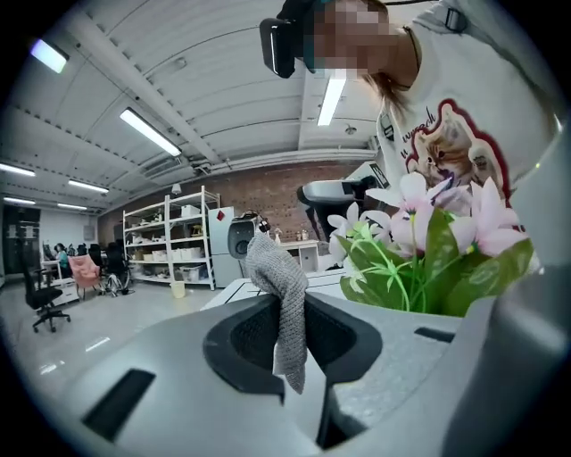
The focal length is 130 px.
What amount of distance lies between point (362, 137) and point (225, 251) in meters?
3.851

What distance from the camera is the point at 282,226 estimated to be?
9.769 ft

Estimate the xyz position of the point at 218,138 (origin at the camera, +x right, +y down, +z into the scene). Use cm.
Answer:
(-138.5, -176.6, 225.5)

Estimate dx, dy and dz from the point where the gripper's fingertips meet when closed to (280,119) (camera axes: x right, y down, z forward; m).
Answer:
(-0.124, -1.969, 1.918)

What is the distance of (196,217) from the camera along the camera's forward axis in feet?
7.822

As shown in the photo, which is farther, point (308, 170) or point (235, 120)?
point (308, 170)

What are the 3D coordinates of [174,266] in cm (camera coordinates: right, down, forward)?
(-247.1, 87.8, 238.7)

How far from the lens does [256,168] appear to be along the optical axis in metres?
3.008

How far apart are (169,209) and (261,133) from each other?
2825mm

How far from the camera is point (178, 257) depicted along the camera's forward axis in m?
2.328

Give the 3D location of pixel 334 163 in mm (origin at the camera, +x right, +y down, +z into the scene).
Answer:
(1145, -1532, 3017)

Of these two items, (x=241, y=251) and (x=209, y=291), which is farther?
(x=209, y=291)

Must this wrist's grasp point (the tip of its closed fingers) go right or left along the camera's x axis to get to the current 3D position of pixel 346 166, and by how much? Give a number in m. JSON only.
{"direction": "right", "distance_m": 1.461}

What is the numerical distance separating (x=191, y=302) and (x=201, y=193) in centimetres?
199.8

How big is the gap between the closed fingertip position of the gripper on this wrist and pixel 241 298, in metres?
0.318

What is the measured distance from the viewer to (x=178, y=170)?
2515 millimetres

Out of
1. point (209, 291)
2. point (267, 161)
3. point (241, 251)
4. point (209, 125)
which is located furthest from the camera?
point (267, 161)

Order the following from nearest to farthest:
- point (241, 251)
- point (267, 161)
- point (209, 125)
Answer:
point (241, 251) → point (209, 125) → point (267, 161)

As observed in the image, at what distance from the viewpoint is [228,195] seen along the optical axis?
2.998m

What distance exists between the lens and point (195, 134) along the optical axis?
6.218ft

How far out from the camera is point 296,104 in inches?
67.85

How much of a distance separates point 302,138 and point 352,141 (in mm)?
1328

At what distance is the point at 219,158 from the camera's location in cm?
290.1

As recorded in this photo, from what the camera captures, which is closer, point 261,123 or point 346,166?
point 261,123

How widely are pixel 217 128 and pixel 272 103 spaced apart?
1.112 metres

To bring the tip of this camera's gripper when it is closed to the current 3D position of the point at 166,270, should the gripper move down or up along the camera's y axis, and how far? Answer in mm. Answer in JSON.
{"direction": "down", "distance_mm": 1019}

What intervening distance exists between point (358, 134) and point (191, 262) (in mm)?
4497
